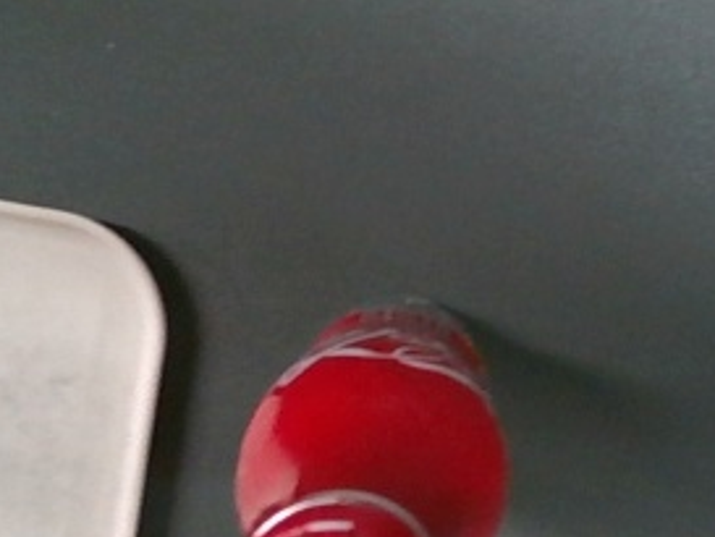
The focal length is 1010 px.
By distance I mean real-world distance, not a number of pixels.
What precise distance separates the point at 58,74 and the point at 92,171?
0.029m

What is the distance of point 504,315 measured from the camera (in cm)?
28.5

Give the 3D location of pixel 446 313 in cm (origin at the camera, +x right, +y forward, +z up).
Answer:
(2.5, 28.5, -1.3)

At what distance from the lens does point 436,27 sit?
0.922 feet

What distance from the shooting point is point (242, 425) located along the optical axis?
29.1 cm

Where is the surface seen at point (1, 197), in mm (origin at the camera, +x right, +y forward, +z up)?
(-101, 292, 20)

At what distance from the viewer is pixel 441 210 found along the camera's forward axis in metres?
0.284

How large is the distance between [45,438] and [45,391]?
1.4 cm

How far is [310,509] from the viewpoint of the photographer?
117 mm

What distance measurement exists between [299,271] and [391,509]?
6.73 inches

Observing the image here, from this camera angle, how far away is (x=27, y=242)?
292mm

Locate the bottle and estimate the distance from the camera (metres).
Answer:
[375, 436], 0.150 metres

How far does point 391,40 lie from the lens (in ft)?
0.926

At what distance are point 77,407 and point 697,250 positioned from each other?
0.183m

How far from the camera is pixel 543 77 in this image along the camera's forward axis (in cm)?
28.0
